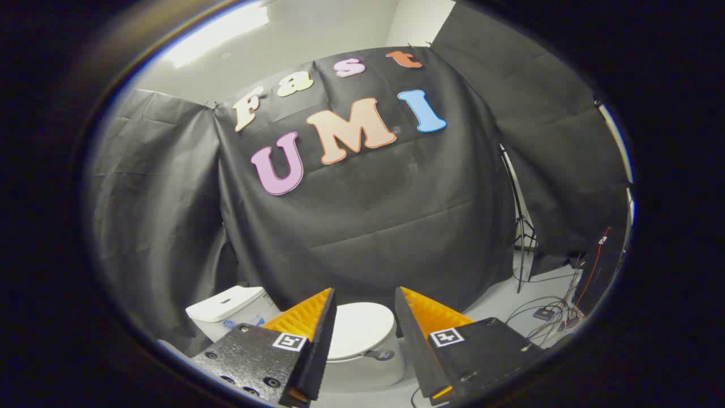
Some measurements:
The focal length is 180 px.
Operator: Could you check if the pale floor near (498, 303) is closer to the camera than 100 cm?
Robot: Yes
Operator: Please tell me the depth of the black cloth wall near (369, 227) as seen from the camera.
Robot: 69.1 cm
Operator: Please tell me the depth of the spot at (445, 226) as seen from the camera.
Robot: 67.1 cm
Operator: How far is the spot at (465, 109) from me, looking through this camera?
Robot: 66.2 cm
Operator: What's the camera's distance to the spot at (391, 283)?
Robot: 67.0 cm
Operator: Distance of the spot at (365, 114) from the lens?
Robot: 73.2 cm
